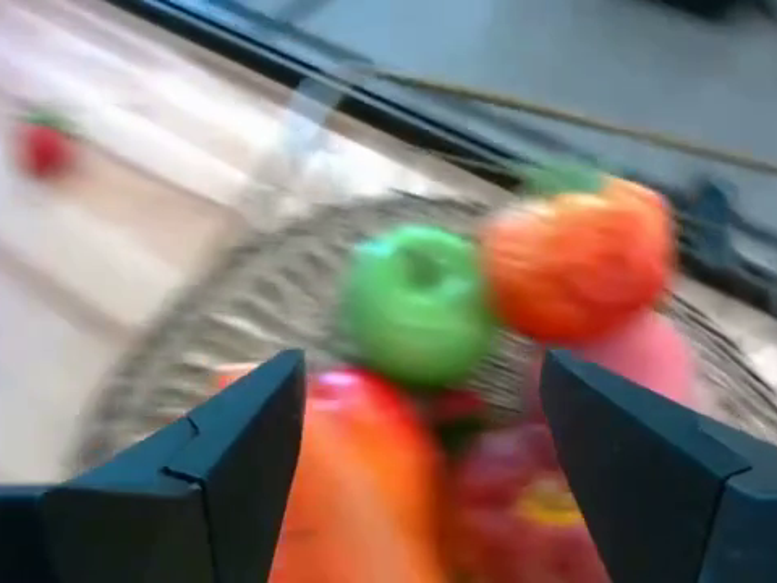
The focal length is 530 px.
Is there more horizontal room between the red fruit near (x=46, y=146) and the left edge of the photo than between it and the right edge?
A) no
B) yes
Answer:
A)
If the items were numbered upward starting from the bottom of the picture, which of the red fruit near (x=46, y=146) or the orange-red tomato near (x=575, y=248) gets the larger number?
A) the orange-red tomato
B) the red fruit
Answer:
B)
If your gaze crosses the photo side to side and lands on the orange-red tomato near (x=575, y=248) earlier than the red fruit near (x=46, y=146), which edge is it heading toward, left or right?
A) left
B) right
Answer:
A)
